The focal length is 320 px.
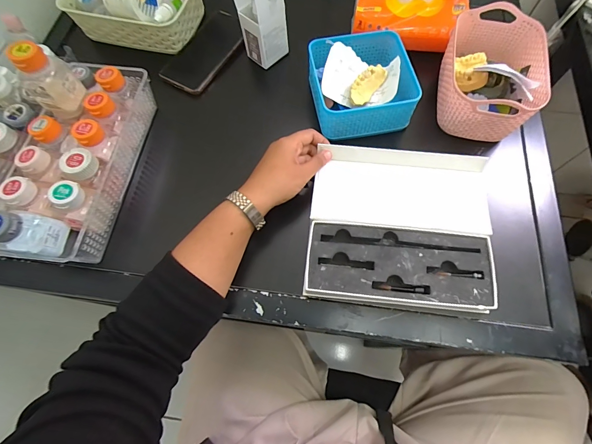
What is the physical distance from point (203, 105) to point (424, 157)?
0.357 meters

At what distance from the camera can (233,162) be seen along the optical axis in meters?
0.623

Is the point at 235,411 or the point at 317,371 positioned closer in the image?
the point at 235,411

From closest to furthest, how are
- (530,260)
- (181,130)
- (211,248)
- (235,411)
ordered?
(211,248) < (530,260) < (235,411) < (181,130)

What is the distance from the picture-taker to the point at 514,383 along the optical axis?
456 mm

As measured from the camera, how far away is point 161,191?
0.478 metres

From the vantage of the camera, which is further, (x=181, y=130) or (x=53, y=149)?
(x=181, y=130)

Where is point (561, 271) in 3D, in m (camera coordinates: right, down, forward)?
(0.321, 0.060, 0.369)

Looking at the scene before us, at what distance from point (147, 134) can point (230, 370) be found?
1.174 feet

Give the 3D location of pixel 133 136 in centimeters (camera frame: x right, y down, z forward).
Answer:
(-21.1, -11.2, 42.1)

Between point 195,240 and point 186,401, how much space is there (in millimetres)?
254

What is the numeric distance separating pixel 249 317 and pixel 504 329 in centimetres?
28.7

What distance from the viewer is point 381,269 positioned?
0.363 meters

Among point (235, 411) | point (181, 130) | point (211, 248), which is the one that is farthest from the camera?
point (181, 130)

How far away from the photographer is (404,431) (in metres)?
0.464

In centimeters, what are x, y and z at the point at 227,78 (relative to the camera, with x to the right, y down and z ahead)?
(-11.5, -24.3, 53.6)

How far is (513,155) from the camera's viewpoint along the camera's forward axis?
43.2cm

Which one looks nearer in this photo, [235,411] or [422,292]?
[422,292]

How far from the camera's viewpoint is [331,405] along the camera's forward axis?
0.463 meters

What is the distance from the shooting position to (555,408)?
1.406ft

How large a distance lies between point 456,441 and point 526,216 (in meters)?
0.318

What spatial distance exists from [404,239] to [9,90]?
0.509m

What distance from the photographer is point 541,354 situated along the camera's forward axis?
336 millimetres
